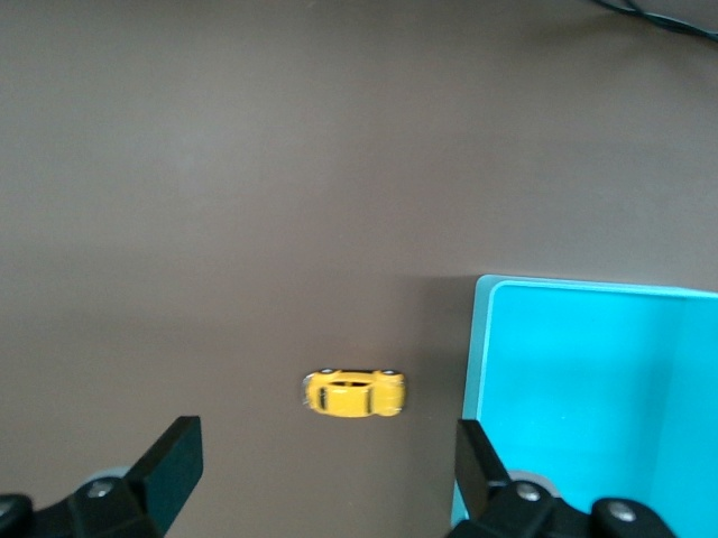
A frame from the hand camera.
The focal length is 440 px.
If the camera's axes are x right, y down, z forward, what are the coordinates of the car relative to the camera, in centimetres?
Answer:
(-0.7, 13.3, 46.3)
